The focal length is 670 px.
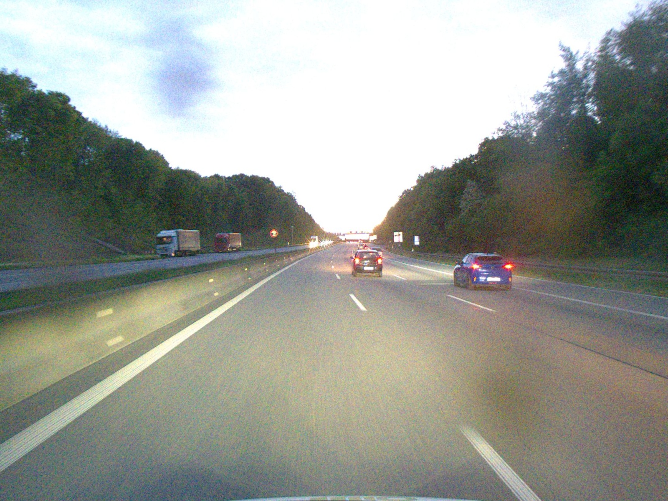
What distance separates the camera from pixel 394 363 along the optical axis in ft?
30.4

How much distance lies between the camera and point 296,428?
19.5 ft

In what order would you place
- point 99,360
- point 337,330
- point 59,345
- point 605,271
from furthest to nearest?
point 605,271, point 337,330, point 99,360, point 59,345

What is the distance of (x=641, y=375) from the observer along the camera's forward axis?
8.61 metres

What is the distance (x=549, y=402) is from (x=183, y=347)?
226 inches

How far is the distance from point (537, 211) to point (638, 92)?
53.6 ft

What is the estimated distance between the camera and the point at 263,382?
7.88 m

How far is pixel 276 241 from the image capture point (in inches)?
2640

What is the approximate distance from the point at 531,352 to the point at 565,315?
6758 mm

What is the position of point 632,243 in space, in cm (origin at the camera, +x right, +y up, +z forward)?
(2208, 51, 5014)

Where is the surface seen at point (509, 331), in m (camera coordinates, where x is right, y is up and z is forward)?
(3.41, -1.50, 13.14)

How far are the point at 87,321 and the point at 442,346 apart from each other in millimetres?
5467

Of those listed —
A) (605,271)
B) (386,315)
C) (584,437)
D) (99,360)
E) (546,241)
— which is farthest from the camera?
(546,241)

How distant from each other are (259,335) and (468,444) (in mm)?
7012

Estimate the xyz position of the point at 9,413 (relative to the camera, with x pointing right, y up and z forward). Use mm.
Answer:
(-2982, -1428, 6177)

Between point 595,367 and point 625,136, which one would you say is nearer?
point 595,367

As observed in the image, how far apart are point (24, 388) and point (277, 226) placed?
199 ft

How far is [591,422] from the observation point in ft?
20.3

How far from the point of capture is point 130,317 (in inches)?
440

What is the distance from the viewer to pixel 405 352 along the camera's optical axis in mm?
10286

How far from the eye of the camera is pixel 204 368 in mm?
8675

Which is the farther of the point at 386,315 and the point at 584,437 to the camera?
the point at 386,315

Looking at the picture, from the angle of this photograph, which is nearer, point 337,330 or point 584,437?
point 584,437
